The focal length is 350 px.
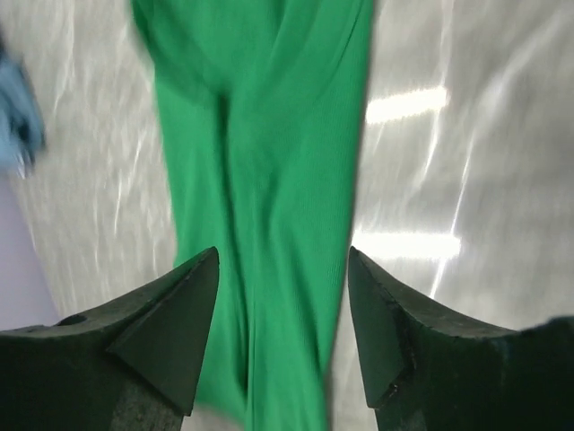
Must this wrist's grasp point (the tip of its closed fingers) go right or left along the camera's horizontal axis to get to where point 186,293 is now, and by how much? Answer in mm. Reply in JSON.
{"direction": "left", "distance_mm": 27}

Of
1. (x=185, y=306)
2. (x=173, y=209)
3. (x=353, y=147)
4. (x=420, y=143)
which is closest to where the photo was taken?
(x=185, y=306)

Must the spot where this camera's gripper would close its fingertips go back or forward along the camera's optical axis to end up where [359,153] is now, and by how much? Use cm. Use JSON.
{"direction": "forward", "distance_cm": 7.9}

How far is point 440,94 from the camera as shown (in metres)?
0.19

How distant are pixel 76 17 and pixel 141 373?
0.42 metres

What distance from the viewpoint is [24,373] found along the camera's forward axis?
0.05 meters

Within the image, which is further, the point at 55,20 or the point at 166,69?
the point at 55,20

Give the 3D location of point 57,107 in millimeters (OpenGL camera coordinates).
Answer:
(-297, 134, -438)

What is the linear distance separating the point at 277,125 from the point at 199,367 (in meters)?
0.17

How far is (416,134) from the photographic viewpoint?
8.07 inches

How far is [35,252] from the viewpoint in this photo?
64.3 cm

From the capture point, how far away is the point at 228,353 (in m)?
0.35

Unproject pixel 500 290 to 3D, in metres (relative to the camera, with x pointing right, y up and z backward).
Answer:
(0.120, -0.044, -0.202)

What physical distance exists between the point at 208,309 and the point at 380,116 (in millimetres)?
152

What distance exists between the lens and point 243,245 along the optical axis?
305 millimetres

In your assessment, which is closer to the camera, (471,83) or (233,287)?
(471,83)

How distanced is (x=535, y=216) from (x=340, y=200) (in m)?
0.11

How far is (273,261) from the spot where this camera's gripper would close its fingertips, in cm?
14.4

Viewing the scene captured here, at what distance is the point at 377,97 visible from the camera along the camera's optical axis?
212mm

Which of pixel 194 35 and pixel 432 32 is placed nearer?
pixel 432 32

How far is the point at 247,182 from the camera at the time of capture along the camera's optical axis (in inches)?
11.09

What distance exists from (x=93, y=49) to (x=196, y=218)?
21.3 cm

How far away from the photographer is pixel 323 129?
23.2 centimetres

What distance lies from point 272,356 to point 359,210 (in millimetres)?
169

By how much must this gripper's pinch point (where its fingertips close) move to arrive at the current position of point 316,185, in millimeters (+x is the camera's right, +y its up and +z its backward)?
(21, 38, -97)

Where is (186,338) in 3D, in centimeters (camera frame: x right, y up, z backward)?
(-3.2, -3.7, -10.5)

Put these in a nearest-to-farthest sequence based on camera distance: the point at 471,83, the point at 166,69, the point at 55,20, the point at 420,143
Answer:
the point at 471,83 → the point at 420,143 → the point at 166,69 → the point at 55,20
